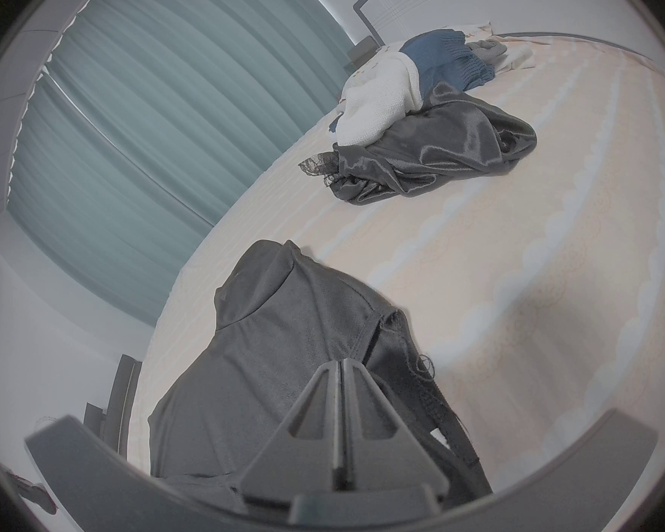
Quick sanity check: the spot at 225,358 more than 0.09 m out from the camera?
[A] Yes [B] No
A
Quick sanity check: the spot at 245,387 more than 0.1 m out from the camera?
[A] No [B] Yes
B
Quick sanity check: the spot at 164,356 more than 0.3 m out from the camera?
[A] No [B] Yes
B
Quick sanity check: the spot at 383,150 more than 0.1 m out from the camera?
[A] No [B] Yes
B
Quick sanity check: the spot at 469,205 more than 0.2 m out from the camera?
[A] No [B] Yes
A
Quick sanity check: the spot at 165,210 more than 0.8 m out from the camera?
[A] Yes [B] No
A
